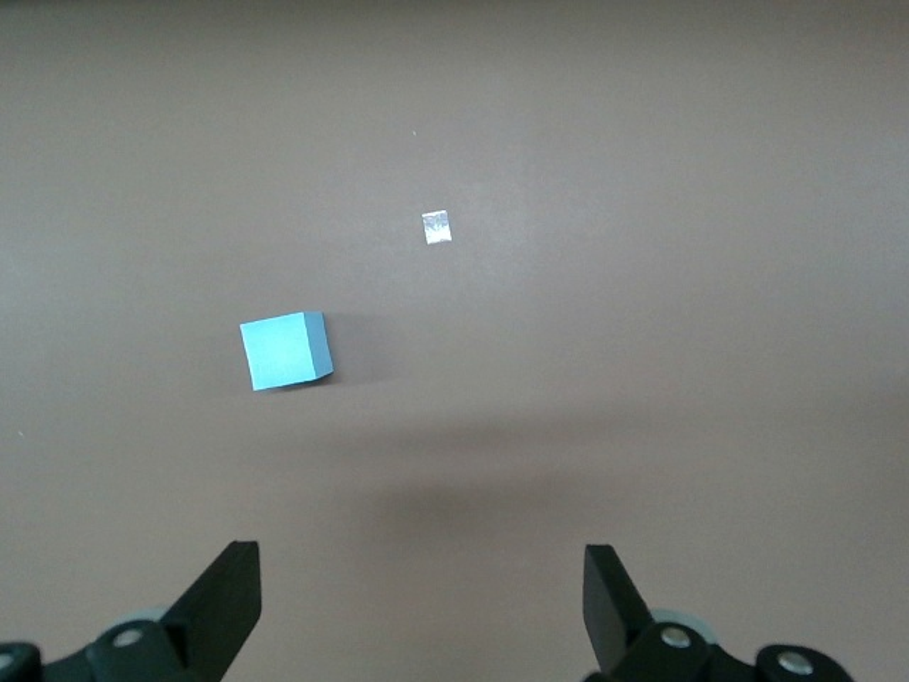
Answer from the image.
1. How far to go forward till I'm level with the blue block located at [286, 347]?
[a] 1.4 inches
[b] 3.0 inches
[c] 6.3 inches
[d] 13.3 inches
d
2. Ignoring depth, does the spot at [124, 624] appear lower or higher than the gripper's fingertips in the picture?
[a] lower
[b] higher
a
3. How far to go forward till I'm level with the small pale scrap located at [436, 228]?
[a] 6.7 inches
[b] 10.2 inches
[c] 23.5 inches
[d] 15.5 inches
d
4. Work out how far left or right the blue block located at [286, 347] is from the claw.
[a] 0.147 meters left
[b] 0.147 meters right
a
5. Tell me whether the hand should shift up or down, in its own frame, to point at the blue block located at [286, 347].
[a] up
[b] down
a
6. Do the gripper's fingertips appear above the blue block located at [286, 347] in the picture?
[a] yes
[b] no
b
